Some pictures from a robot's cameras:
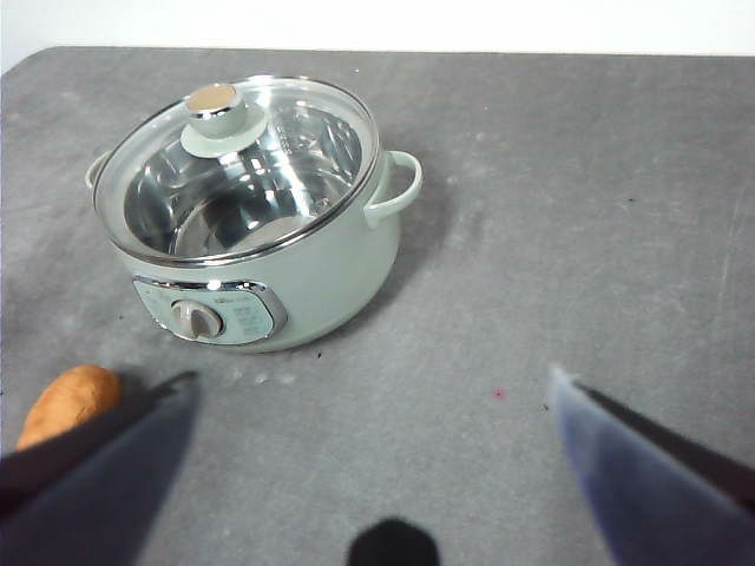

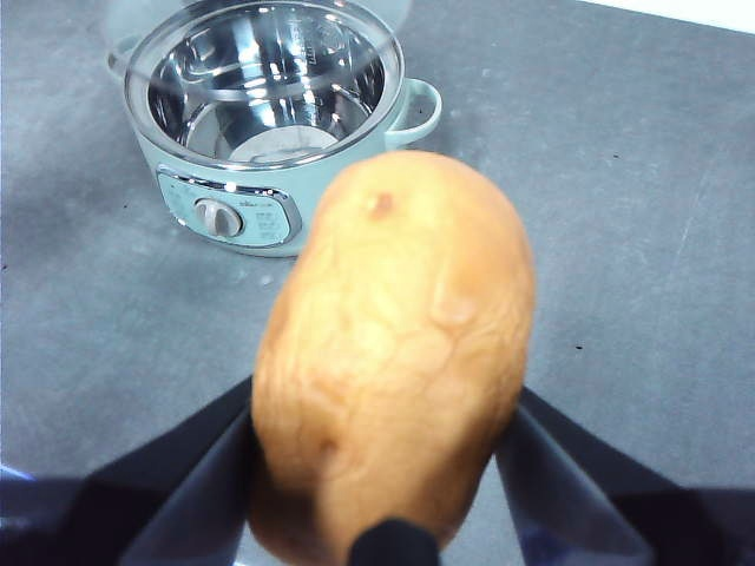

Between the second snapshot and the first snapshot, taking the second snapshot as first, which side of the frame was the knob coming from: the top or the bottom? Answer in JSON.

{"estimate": "the top"}

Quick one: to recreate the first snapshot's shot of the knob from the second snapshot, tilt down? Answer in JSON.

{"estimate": "no"}

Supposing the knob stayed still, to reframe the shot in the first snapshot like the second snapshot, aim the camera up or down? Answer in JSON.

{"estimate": "down"}

